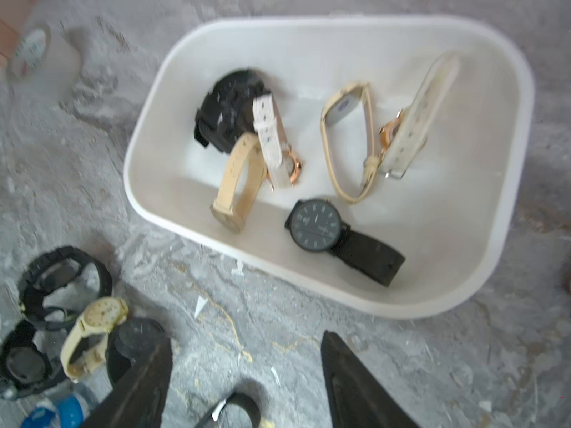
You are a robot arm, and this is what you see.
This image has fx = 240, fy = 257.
(1) Distance to point (87, 117) exceeds distance to point (190, 175) by how much (m)? Tell me briefly.
Solution: It's 0.065 meters deeper.
(2) Distance to point (205, 382) exceeds distance to point (389, 254) by how much (m)? Tell me briefly.
Solution: It's 0.037 meters deeper.
(3) Distance to point (83, 169) exceeds distance to point (286, 34) by how much (m)? Tell me briefly.
Solution: It's 0.099 meters deeper.
(4) In this picture, how far from the camera is point (403, 373) (m)? Tell me briefly.
Solution: Roughly 0.179 meters from the viewpoint.
